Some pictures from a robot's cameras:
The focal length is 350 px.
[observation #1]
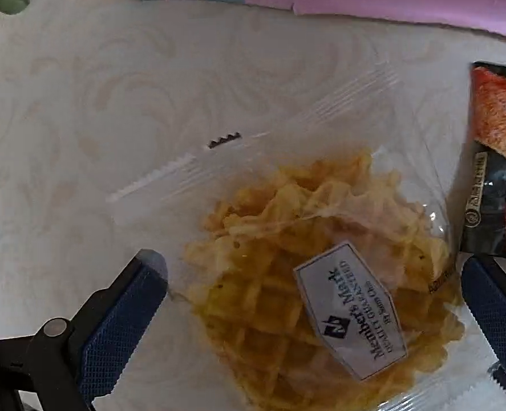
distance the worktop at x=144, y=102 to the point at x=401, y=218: 0.105 metres
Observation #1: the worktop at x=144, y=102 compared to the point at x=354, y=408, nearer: the point at x=354, y=408
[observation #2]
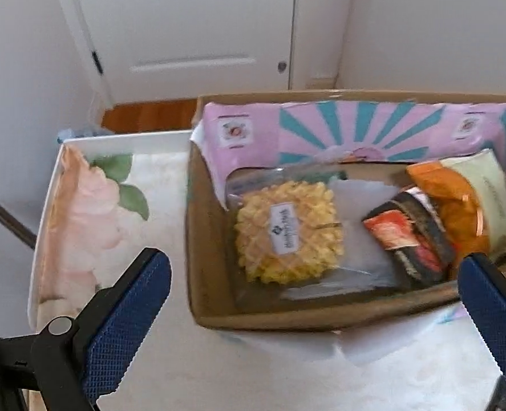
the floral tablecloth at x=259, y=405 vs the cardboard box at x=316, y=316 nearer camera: the cardboard box
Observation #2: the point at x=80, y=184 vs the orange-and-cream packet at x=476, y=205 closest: the orange-and-cream packet at x=476, y=205
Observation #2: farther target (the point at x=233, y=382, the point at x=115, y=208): the point at x=115, y=208
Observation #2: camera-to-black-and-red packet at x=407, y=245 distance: 0.248 metres
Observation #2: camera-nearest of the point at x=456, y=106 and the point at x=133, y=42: the point at x=456, y=106
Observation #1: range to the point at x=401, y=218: 0.109 metres
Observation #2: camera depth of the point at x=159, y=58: 1.158 metres
